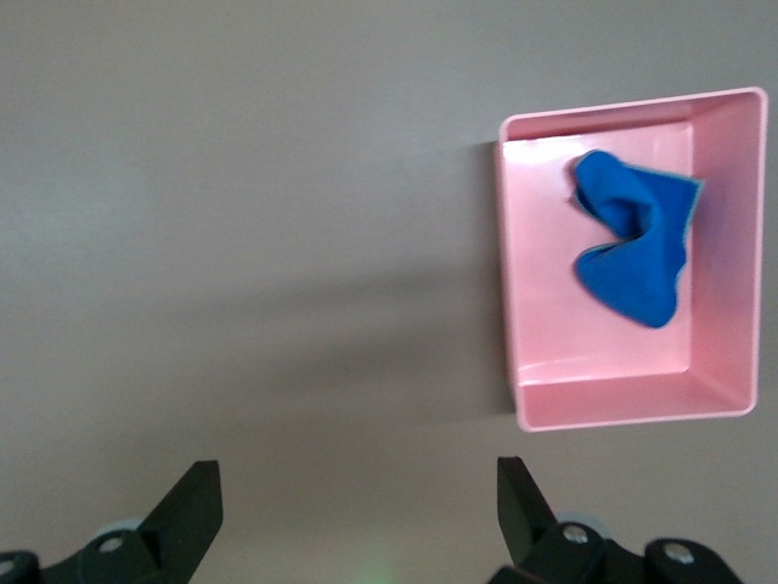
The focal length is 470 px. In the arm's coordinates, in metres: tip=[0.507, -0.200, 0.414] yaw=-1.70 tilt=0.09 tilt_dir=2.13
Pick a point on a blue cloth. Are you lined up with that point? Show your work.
Blue cloth: pixel (647, 206)
Where the gripper would land: (404, 282)
Gap right in the picture ≈ 0.246 m
Gap up in the picture ≈ 0.091 m
Picture right, in the arm's axes = (cos(yaw), sin(yaw)) = (cos(-1.70), sin(-1.70)) = (-0.129, -0.992)
Picture up, in the arm's axes = (-sin(yaw), cos(yaw)) = (0.992, -0.129)
Move = gap right · picture right + gap up · picture up = 0.246 · (-0.129, -0.992) + 0.091 · (0.992, -0.129) = (0.059, -0.256) m
Target = tip + move = (0.507, -0.200) + (0.059, -0.256) = (0.566, -0.456) m
Distance to move = √(0.059² + (-0.256)²) = 0.263 m
Lined up (within 0.02 m)? 0.263 ≥ 0.02, so no
